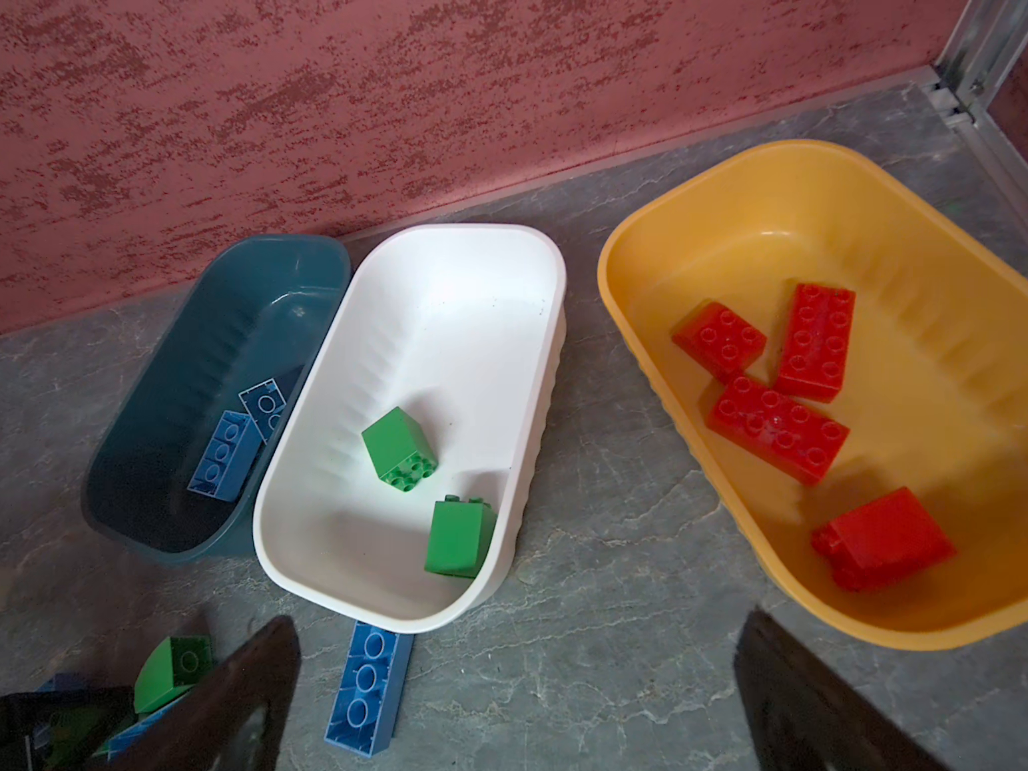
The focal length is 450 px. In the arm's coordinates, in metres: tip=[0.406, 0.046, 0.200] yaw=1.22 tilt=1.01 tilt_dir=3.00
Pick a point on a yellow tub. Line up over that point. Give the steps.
Yellow tub: at (848, 207)
Spot straight below the gripper: (609, 649)
Offset right in the picture ≈ 0.173 m
Offset up in the picture ≈ 0.218 m
Picture right, in the arm's axes = (cos(yaw), sin(yaw)) = (cos(1.22), sin(1.22)) = (0.344, 0.939)
Picture up, in the arm's axes = (-sin(yaw), cos(yaw)) = (-0.939, 0.344)
Move = offset right · picture right + offset up · picture up = 0.173 · (0.344, 0.939) + 0.218 · (-0.939, 0.344) = (-0.145, 0.237) m
Goal = tip + move = (0.406, 0.046) + (-0.145, 0.237) = (0.261, 0.283) m
Length of the move = √((-0.145)² + 0.237²) = 0.278 m
Lined up already (within 0.02 m)? 0.278 ≥ 0.02, so no
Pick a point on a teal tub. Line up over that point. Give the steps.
Teal tub: at (205, 331)
Spot straight below the gripper: (609, 649)
Offset right in the picture ≈ -0.321 m
Offset up in the picture ≈ 0.233 m
Picture right, in the arm's axes = (cos(yaw), sin(yaw)) = (cos(1.22), sin(1.22)) = (0.344, 0.939)
Picture up, in the arm's axes = (-sin(yaw), cos(yaw)) = (-0.939, 0.344)
Move = offset right · picture right + offset up · picture up = -0.321 · (0.344, 0.939) + 0.233 · (-0.939, 0.344) = (-0.329, -0.221) m
Goal = tip + move = (0.406, 0.046) + (-0.329, -0.221) = (0.077, -0.175) m
Length of the move = √((-0.329)² + (-0.221)²) = 0.396 m
Lined up already (within 0.02 m)? 0.396 ≥ 0.02, so no
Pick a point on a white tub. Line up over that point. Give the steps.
White tub: at (454, 305)
Spot straight below the gripper: (609, 649)
Offset right in the picture ≈ -0.100 m
Offset up in the picture ≈ 0.238 m
Picture right, in the arm's axes = (cos(yaw), sin(yaw)) = (cos(1.22), sin(1.22)) = (0.344, 0.939)
Picture up, in the arm's axes = (-sin(yaw), cos(yaw)) = (-0.939, 0.344)
Move = offset right · picture right + offset up · picture up = -0.100 · (0.344, 0.939) + 0.238 · (-0.939, 0.344) = (-0.258, -0.012) m
Goal = tip + move = (0.406, 0.046) + (-0.258, -0.012) = (0.148, 0.034) m
Length of the move = √((-0.258)² + (-0.012)²) = 0.258 m
Lined up already (within 0.02 m)? 0.258 ≥ 0.02, so no
